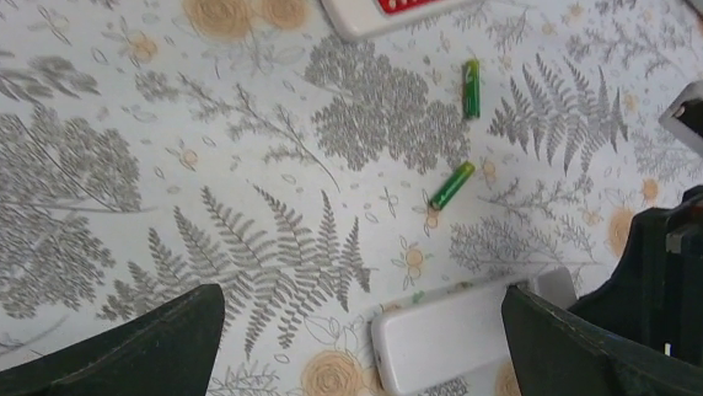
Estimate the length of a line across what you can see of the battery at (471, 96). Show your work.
Real size ≈ 4.5 cm
Endpoints: (471, 59), (471, 118)
Size in pixels = 118 − 59 = 59 px
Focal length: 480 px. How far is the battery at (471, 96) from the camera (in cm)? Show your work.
Distance from the camera = focal length × real size / size in pixels = 480 × 4.5 / 59 = 36.6 cm
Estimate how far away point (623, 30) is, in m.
0.437
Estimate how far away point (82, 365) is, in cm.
8.4
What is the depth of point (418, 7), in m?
0.329
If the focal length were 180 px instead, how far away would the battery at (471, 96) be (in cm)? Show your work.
Distance from the camera = focal length × real size / size in pixels = 180 × 4.5 / 59 = 13.7 cm
